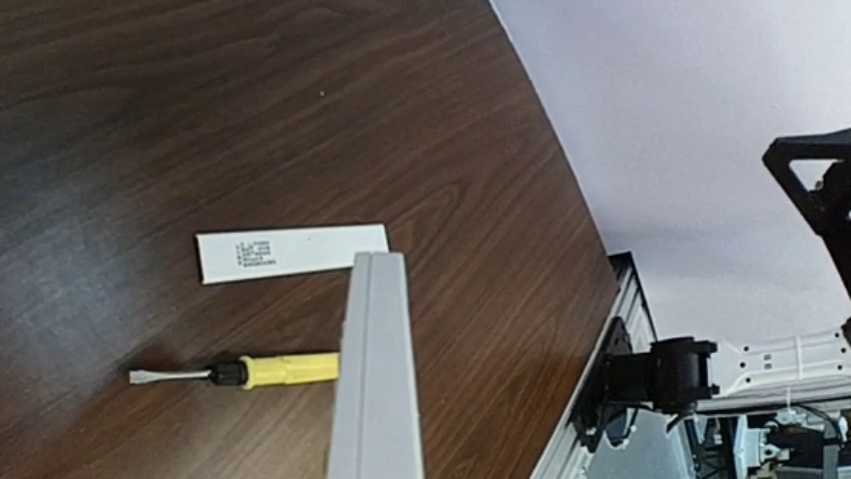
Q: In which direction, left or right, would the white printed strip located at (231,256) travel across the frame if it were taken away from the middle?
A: left
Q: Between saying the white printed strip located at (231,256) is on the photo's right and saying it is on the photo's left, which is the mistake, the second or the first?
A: the first
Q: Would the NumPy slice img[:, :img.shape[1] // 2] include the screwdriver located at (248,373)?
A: yes
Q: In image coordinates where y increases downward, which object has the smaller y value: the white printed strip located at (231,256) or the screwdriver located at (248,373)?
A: the white printed strip
